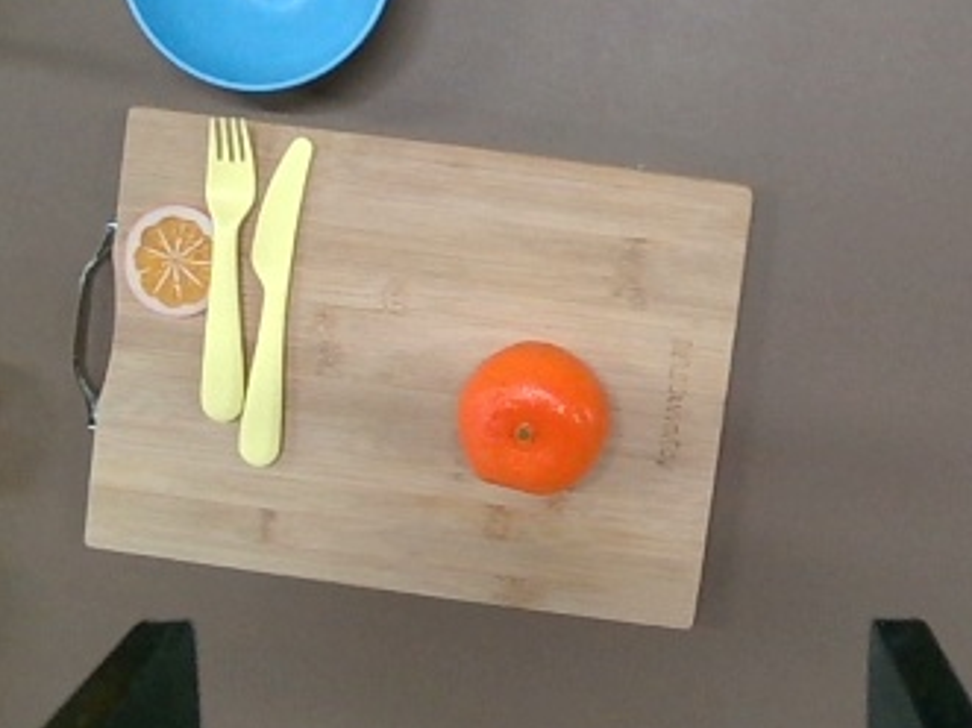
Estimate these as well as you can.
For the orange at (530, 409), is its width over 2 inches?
Yep
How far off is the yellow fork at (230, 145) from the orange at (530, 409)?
Approx. 8 inches
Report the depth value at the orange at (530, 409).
Approx. 21 inches
